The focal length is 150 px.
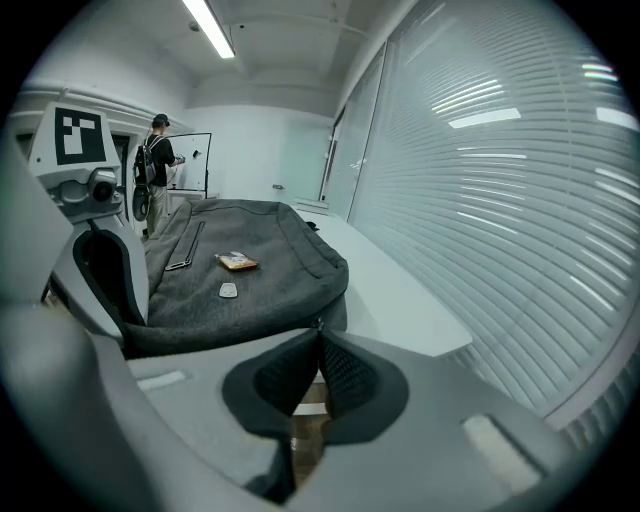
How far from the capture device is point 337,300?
0.483 ft

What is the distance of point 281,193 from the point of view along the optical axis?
9.201ft

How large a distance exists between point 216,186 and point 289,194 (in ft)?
5.076

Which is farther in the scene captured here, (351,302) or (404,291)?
(404,291)

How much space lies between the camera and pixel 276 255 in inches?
9.79

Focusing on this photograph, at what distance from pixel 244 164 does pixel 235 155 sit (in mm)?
273

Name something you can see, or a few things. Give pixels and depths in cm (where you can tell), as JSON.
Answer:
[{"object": "blinds", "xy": [520, 181]}, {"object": "bag", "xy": [251, 281], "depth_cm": 17.7}]

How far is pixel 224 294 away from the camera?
14.5cm

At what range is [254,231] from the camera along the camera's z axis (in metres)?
0.311

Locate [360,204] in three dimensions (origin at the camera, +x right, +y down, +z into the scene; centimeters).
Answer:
(23.1, -30.1, 84.7)

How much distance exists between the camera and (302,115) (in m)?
2.247

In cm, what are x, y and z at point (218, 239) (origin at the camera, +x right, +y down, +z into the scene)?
(-20.0, -3.2, 26.1)

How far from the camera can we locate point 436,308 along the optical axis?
25.7 cm

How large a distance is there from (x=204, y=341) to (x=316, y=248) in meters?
0.222

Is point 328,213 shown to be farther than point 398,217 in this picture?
Yes

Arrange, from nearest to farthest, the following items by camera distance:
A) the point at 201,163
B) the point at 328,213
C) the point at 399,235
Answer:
the point at 399,235 → the point at 328,213 → the point at 201,163

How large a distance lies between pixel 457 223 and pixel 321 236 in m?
0.420

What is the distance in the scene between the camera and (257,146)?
2393 mm
